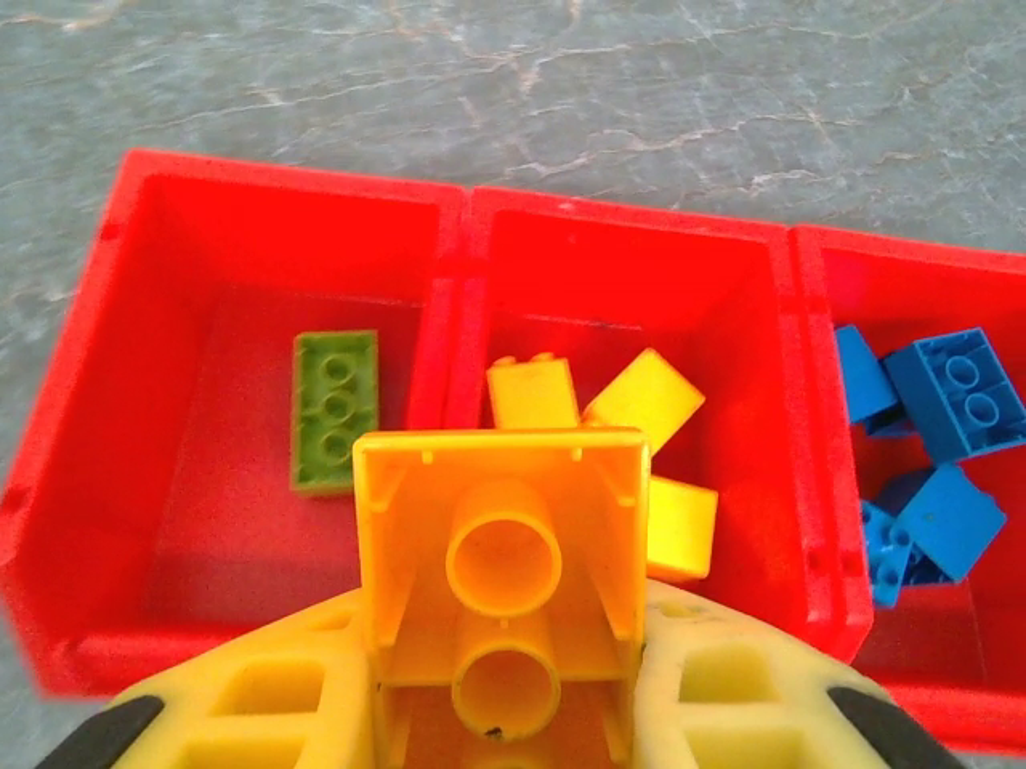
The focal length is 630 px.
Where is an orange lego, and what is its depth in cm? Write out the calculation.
Position in the image: (504, 537)
Edges: (364, 599), (643, 599)
Apparent size = 643 - 364 = 279 px
Physical size ≈ 3.3 cm
Distance = focal length * physical size / apparent size = 630 * 3.3 / 279 = 7.5 cm
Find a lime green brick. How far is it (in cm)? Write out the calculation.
Position in the image: (337, 361)
Edges: (332, 493), (337, 331)
Apparent size = sqrt((337 - 332)^2 + (493 - 331)^2) = 162 px
Physical size ≈ 6.6 cm
Distance = focal length * physical size / apparent size = 630 * 6.6 / 162 = 25.7 cm
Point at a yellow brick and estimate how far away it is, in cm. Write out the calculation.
Position in the image: (650, 399)
Edges: (615, 380), (671, 435)
Apparent size = sqrt((671 - 615)^2 + (435 - 380)^2) = 78 px
Physical size ≈ 3.1 cm
Distance = focal length * physical size / apparent size = 630 * 3.1 / 78 = 25.0 cm
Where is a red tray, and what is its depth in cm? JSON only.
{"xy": [946, 649], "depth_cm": 26.2}
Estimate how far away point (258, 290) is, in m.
0.285
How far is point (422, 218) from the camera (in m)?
0.230
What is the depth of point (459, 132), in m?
0.333
